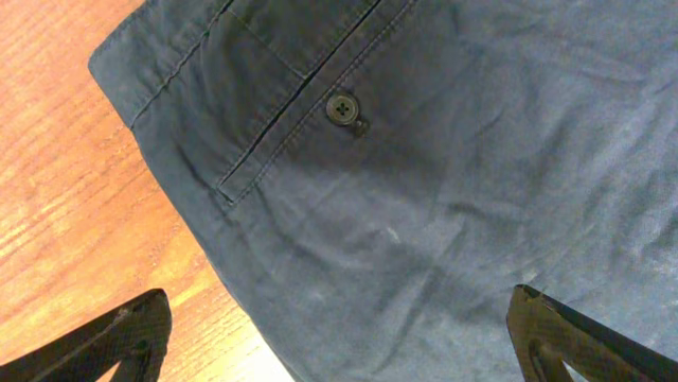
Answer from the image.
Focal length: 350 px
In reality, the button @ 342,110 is 0.015 metres wide.
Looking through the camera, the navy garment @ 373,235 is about 0.167 metres away.
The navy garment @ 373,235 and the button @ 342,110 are 0.061 metres apart.
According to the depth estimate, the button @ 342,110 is 0.165 metres from the camera.
